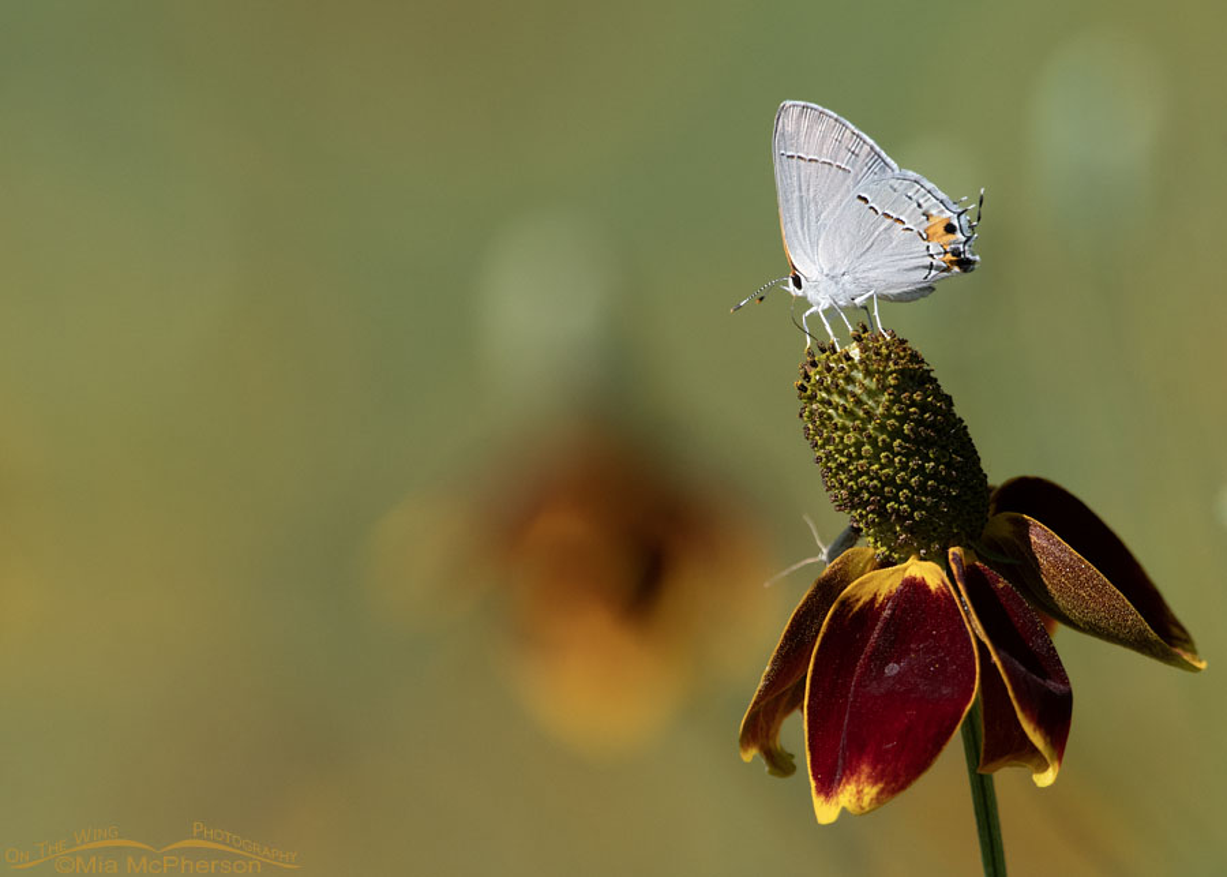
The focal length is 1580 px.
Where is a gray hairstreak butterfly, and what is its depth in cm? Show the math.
Location: (858, 218)
Endpoints: (773, 137), (931, 289)
Apparent size = √((931 - 773)² + (289 - 137)²) = 219 px
True size ≈ 2.0 cm
Depth = focal length × true size / apparent size = 1580 × 2.0 / 219 = 14.4 cm
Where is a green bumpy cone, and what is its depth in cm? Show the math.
Location: (892, 446)
Endpoints: (832, 345), (949, 544)
Apparent size = √((949 - 832)² + (544 - 345)²) = 231 px
True size ≈ 2.0 cm
Depth = focal length × true size / apparent size = 1580 × 2.0 / 231 = 13.7 cm
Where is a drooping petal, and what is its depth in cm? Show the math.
Location: (885, 686)
Endpoints: (833, 820), (929, 563)
Apparent size = √((929 - 833)² + (820 - 563)²) = 274 px
True size ≈ 2.2 cm
Depth = focal length × true size / apparent size = 1580 × 2.2 / 274 = 12.7 cm
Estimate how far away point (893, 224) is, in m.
0.147
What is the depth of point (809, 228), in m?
0.151
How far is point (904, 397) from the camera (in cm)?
13.4
